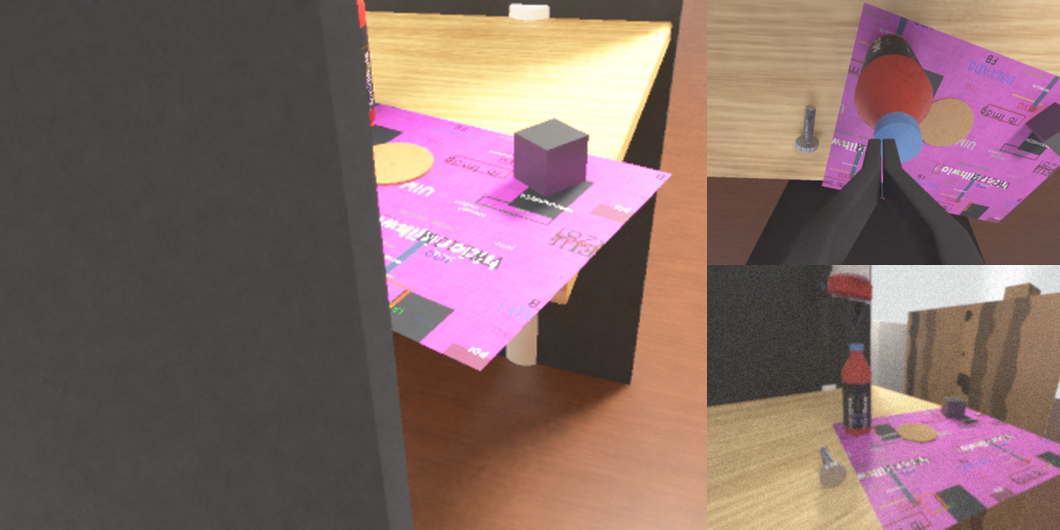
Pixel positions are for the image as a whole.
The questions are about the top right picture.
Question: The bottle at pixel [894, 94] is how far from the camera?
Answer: approximately 13.8 centimeters

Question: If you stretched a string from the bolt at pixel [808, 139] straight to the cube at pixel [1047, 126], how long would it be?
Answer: approximately 38.3 centimeters

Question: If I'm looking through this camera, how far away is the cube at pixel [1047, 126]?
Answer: approximately 31.5 centimeters

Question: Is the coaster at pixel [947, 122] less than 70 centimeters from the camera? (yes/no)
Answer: yes

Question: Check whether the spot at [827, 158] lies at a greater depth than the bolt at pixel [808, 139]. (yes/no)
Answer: yes

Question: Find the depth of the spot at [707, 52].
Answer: approximately 28.6 centimeters

